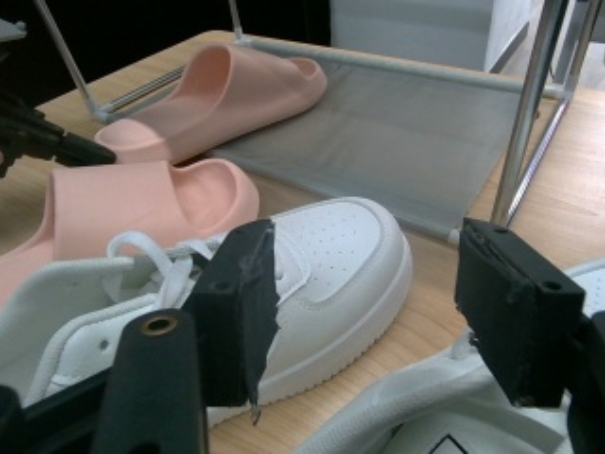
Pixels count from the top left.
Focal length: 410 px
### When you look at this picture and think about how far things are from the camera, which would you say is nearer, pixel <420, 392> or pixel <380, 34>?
pixel <420, 392>

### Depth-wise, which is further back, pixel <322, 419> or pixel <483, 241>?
pixel <322, 419>

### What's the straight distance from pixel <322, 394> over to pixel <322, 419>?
roughly 13 millimeters

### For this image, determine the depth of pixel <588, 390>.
roughly 63 millimeters

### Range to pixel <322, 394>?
roughly 226 millimeters

